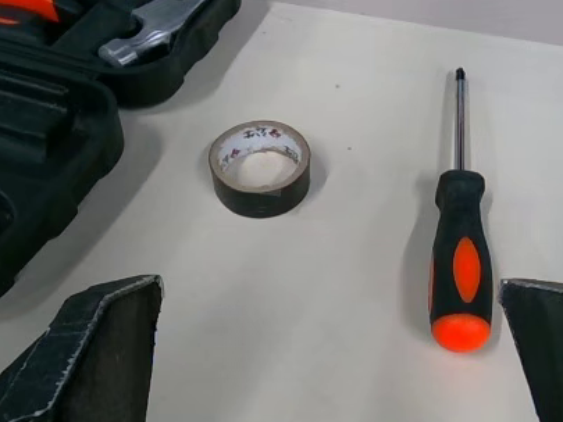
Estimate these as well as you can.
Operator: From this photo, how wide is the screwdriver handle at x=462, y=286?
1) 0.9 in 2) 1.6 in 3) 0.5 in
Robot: 1
